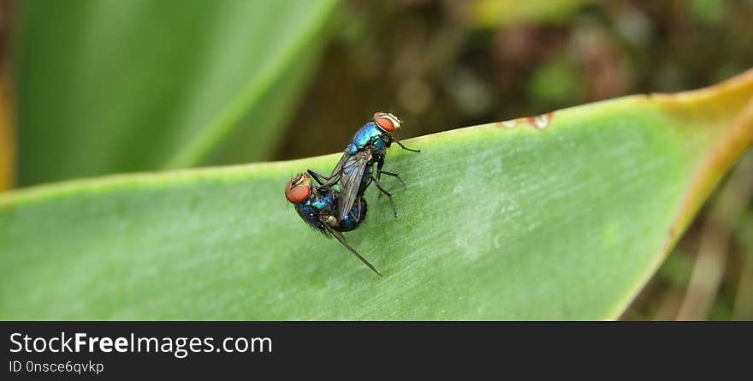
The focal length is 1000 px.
Question: Tell me how far into the scene the mating pair of flies sits, measured from the camera. Use millimeters.
Answer: About 80 mm.

Question: what is distance of the point at (683, 176) to the camera
Use millimeters.
Answer: About 73 mm.

Question: Estimate the camera's range to the point at (96, 229). Use millimeters.
Answer: About 72 mm.

Question: Tell me the distance from the viewpoint to the point at (558, 135). Use millimeters.
Answer: About 71 mm.

Question: Kindly provide the distance between the mating pair of flies located at (350, 181) and the point at (96, 229). Use millimeters.
Answer: About 20 mm.

